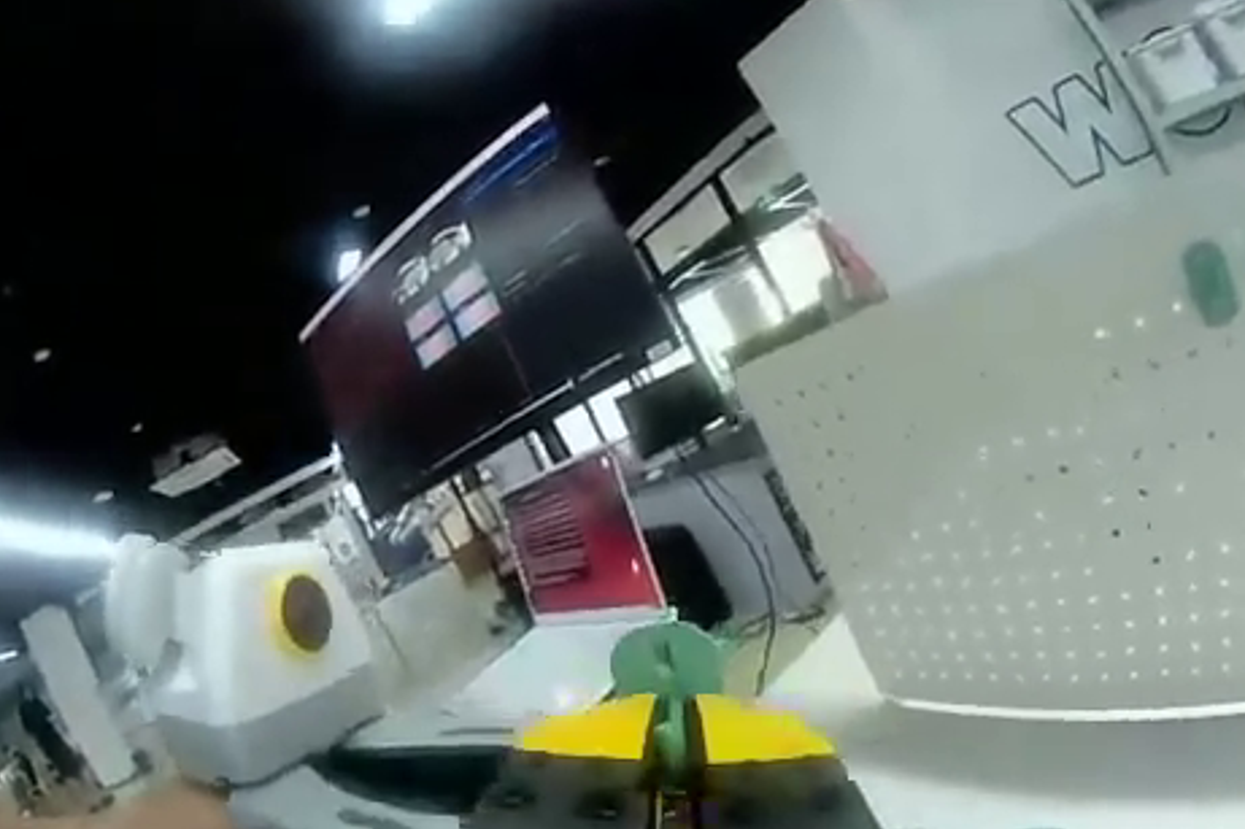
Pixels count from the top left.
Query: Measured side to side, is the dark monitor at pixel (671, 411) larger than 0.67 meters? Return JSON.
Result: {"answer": false}
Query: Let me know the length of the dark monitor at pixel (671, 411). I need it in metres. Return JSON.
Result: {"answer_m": 0.6}
